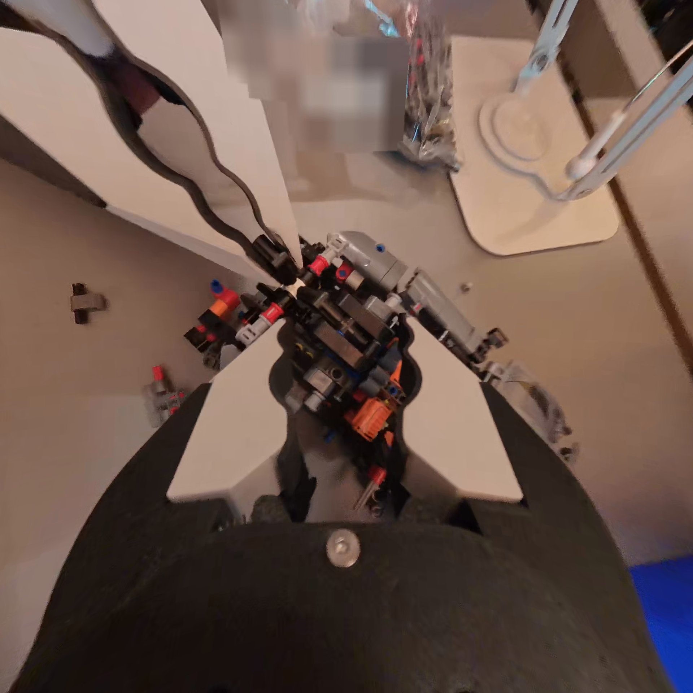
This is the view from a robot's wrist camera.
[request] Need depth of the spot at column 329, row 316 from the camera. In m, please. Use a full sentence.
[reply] The camera is separated from the spot at column 329, row 316 by 0.138 meters.
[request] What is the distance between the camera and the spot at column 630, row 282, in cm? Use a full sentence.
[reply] The estimated depth of the spot at column 630, row 282 from the camera is 27.1 centimeters.
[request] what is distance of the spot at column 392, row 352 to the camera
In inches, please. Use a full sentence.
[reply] In camera coordinates, the spot at column 392, row 352 has a depth of 5.7 inches.
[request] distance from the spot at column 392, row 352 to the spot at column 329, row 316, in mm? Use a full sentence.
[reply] The real-world distance between the spot at column 392, row 352 and the spot at column 329, row 316 is approximately 36 millimeters.
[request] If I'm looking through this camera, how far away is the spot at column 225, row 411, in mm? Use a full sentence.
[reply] Measured from the camera, the spot at column 225, row 411 is 80 millimeters away.
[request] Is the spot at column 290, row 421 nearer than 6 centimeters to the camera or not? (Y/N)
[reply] N
